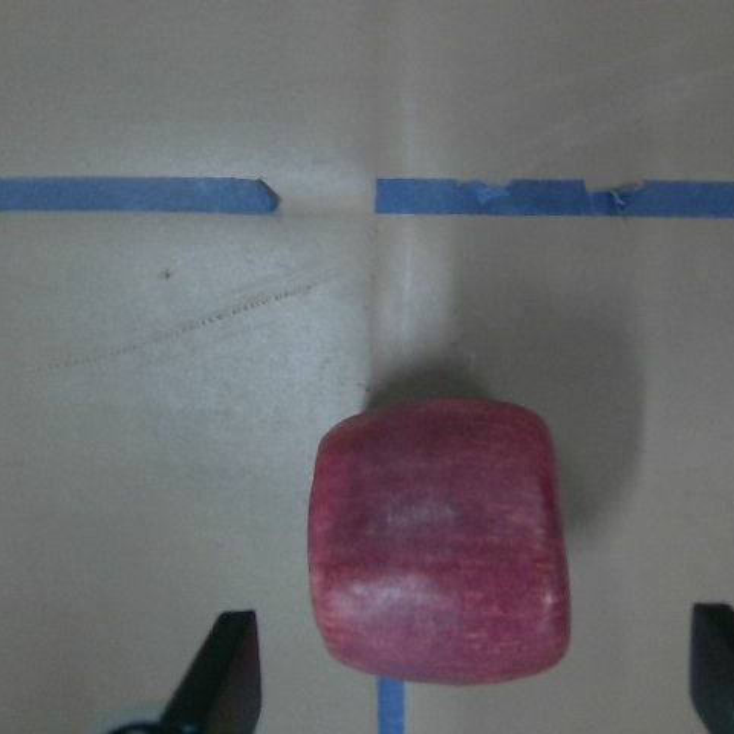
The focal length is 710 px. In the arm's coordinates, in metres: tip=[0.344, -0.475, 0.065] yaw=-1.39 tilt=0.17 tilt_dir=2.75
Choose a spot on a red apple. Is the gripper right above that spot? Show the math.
Red apple: at (439, 565)
Spot straight below the gripper: (470, 615)
Gap right in the picture ~ -0.007 m
Gap up in the picture ~ 0.011 m
Picture right, in the arm's axes = (cos(yaw), sin(yaw)) = (cos(-1.39), sin(-1.39)) = (0.180, -0.984)
Picture up, in the arm's axes = (-sin(yaw), cos(yaw)) = (0.984, 0.180)
Move = gap right * picture right + gap up * picture up = -0.007 * (0.180, -0.984) + 0.011 * (0.984, 0.180) = (0.010, 0.009) m
Target = tip + move = (0.344, -0.475) + (0.010, 0.009) = (0.354, -0.466) m
Distance to move = sqrt(0.010**2 + 0.009**2) = 0.013 m
Lined up (within 0.02 m)? 0.013 < 0.02, so yes
